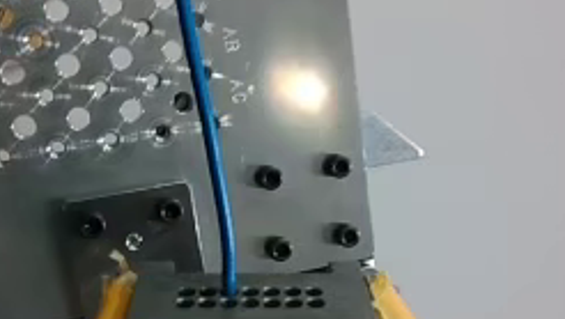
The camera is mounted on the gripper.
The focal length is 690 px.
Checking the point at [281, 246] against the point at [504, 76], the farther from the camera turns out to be the point at [504, 76].
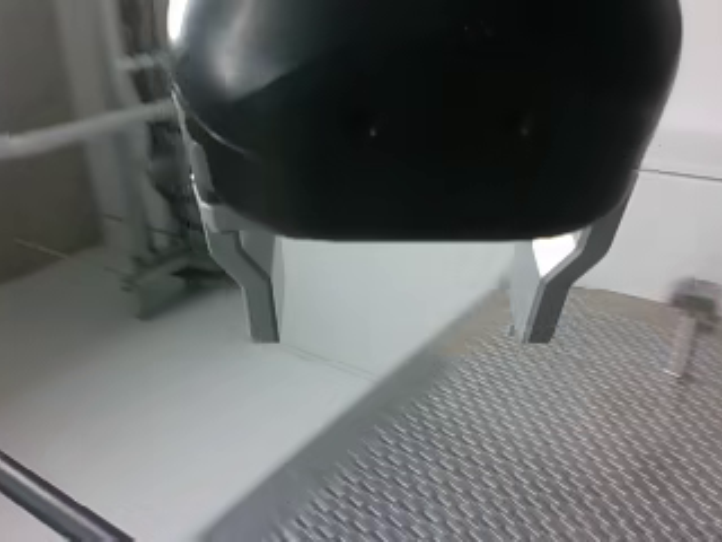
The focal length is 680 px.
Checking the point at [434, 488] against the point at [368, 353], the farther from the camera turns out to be the point at [368, 353].
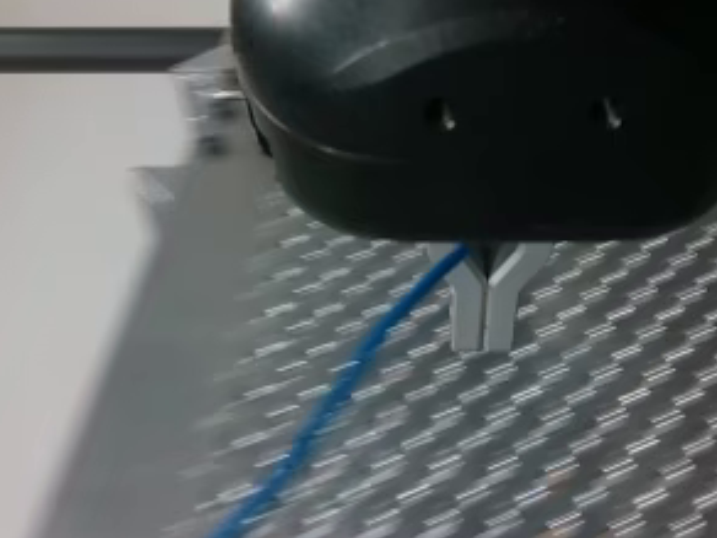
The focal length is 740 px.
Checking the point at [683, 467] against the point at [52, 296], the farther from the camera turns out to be the point at [52, 296].
